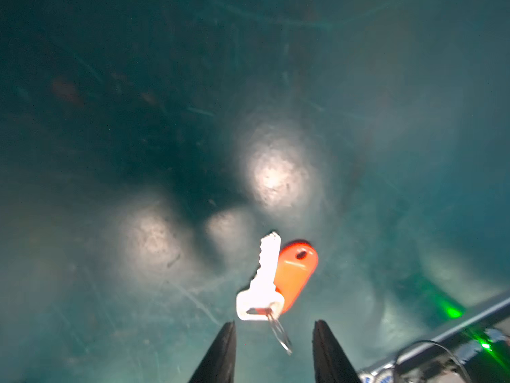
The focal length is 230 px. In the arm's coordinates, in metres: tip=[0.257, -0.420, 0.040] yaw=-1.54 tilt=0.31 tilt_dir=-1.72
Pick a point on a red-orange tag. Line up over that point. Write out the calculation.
Red-orange tag: at (297, 258)
Spot straight below the gripper: (255, 283)
Error right in the image ~ 0.021 m
Error up in the image ~ 0.010 m
Image right, in the arm's axes = (cos(yaw), sin(yaw)) = (cos(-1.54), sin(-1.54)) = (0.031, -1.000)
Image up, in the arm's axes = (-sin(yaw), cos(yaw)) = (1.000, 0.031)
Move = error right * image right + error up * image up = 0.021 * (0.031, -1.000) + 0.010 * (1.000, 0.031) = (0.011, -0.021) m
New position = tip + move = (0.257, -0.420) + (0.011, -0.021) = (0.268, -0.441) m
Length of the move = sqrt(0.011**2 + (-0.021)**2) = 0.024 m
Lined up before the move (within 0.02 m)? 0.024 >= 0.02, so no
